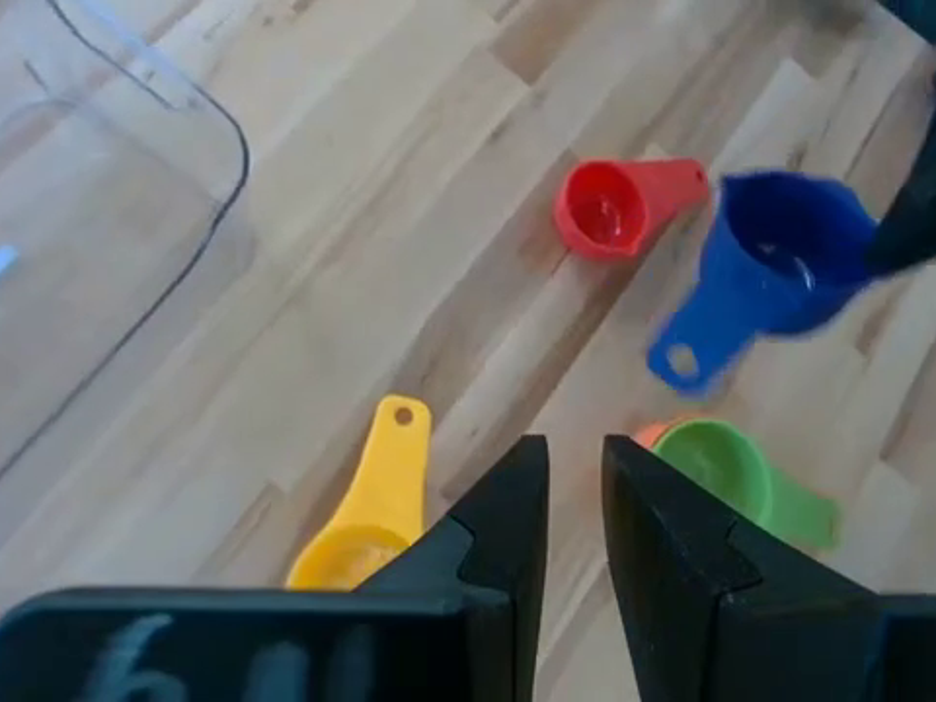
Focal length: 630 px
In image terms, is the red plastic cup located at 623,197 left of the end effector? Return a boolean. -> False
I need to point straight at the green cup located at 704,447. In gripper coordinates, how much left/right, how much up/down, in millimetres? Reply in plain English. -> It's 98 mm right and 127 mm down.
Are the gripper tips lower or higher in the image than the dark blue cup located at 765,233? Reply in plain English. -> The gripper tips are lower in the image.
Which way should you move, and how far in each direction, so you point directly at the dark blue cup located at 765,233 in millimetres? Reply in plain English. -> Roughly 100 mm right and 9 mm up.
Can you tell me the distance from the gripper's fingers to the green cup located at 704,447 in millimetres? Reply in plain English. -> About 292 mm straight-line.
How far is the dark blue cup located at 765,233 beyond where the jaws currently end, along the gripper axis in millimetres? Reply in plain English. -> Roughly 197 mm.
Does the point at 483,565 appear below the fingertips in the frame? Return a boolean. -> True.
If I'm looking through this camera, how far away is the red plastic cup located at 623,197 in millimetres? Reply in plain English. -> Approximately 412 mm.
